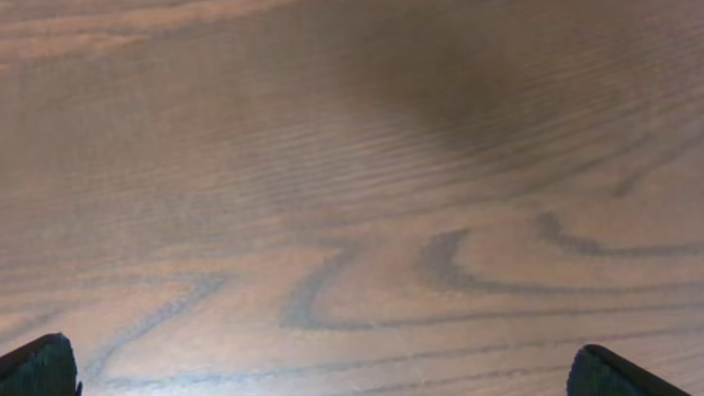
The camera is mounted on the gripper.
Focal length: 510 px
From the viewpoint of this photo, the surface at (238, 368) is 320 millimeters away.
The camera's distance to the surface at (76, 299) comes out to 326 millimeters.
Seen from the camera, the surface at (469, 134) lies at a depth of 347 millimeters.
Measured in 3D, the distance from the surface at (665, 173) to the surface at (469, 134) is 129 millimeters.
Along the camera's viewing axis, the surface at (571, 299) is 330 millimeters out.
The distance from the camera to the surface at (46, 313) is 324 millimeters.
